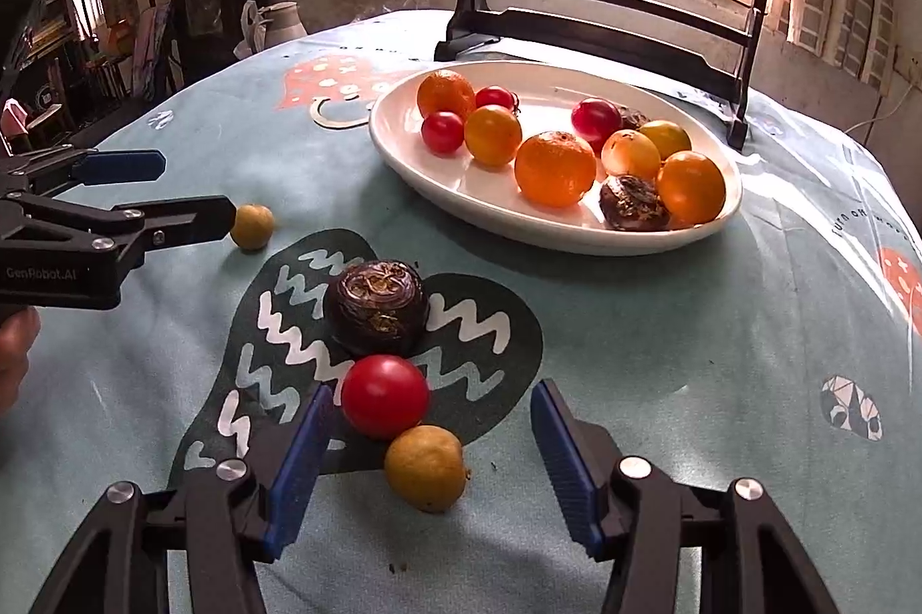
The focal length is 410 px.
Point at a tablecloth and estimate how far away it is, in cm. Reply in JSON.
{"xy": [674, 355], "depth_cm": 16.0}
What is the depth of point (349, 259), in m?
0.21
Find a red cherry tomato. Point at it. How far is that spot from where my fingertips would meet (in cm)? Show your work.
Where the fingertips would meet: pixel (438, 397), depth ≈ 12.9 cm
Red cherry tomato: pixel (384, 395), depth ≈ 13.2 cm
Forward = object depth − fingertip depth = 13.2 − 12.9 = 0.3 cm
Right of the fingertips ≈ -1.8 cm
Down from the fingertips ≈ 0.0 cm
Straight-line distance = √(forward² + right² + down²) = √(0.3² + (-1.8)² + 0.0²) = 1.8 cm
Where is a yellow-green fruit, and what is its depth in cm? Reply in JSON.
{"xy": [424, 468], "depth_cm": 11.7}
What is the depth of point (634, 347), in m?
0.17
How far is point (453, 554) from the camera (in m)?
0.11
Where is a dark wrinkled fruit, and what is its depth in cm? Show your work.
Pixel: (375, 307)
Edge pixels: (324, 307), (426, 308)
Span in the image = √((426 − 324)² + (308 − 307)²) = 102 px
True span ≈ 4.1 cm
Depth = focal length × true span / span in the image = 410 × 4.1 / 102 = 16.5 cm
